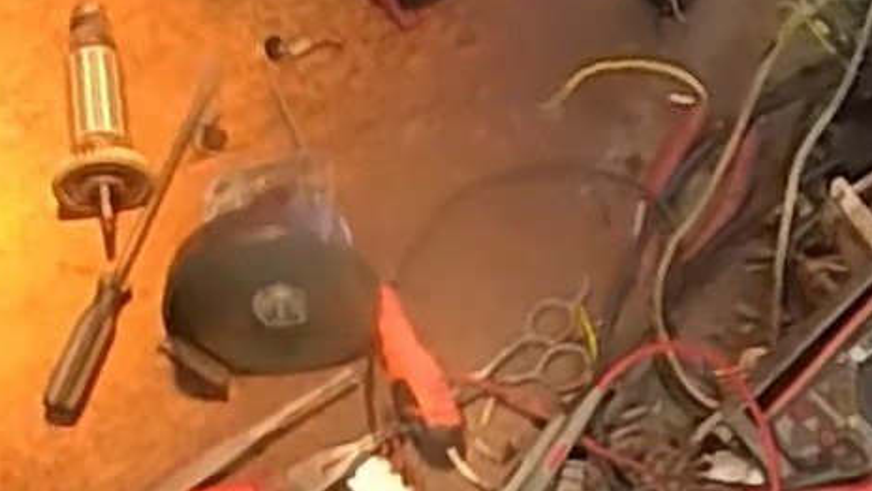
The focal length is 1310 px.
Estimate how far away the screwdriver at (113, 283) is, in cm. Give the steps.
Edges: (207, 69), (55, 427)
Physical size across the line of sight ≈ 21.7 cm
Size in the image = sqrt((207 - 55)^2 + (427 - 69)^2) = 389 px
Depth = focal length * physical size / size in the image = 1310 * 21.7 / 389 = 73.1 cm
